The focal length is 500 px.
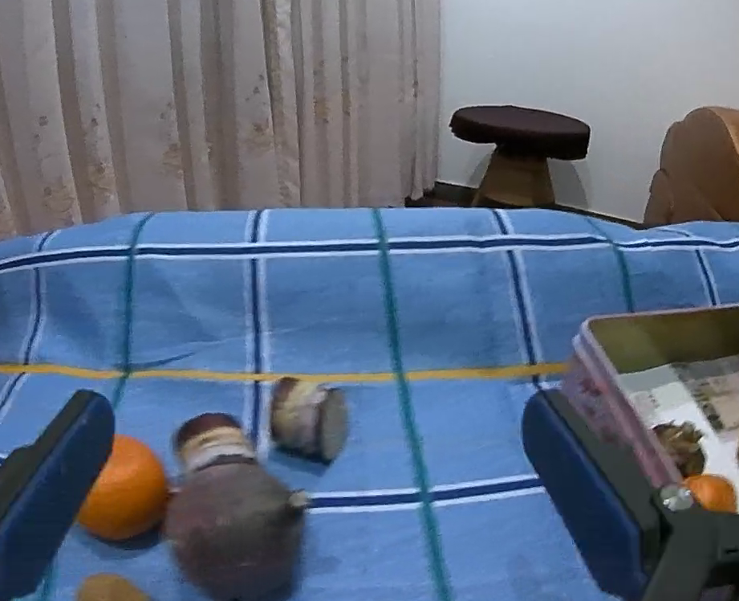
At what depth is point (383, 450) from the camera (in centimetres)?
22.8

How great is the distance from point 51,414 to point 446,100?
98.08 inches

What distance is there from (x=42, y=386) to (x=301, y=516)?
0.193m

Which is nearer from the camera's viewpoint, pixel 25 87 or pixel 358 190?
pixel 25 87

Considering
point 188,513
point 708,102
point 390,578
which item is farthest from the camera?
point 708,102

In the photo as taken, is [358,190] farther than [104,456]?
Yes

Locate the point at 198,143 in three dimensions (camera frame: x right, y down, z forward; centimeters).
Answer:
(-42.6, -39.1, 113.3)

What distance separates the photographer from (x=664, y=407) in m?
0.243

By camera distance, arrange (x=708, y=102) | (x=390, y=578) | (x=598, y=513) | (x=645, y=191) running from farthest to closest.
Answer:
(x=645, y=191)
(x=708, y=102)
(x=390, y=578)
(x=598, y=513)

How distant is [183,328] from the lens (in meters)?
0.271

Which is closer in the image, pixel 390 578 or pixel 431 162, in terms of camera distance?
pixel 390 578

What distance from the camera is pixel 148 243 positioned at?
0.938 feet

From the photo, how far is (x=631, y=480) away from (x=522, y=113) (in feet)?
7.340

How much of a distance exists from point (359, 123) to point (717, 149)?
132.4cm

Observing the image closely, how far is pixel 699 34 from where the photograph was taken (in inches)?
66.58

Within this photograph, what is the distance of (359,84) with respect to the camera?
178.5 centimetres

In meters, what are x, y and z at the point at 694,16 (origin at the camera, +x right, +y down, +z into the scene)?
(1.599, -1.267, 1.659)

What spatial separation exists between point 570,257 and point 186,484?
250 millimetres

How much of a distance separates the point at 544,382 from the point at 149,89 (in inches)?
41.11

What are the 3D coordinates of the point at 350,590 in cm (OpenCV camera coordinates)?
(-0.4, 11.1, 16.3)

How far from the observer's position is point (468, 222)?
1.007ft

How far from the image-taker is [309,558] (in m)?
0.176

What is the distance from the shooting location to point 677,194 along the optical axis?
5.085 feet
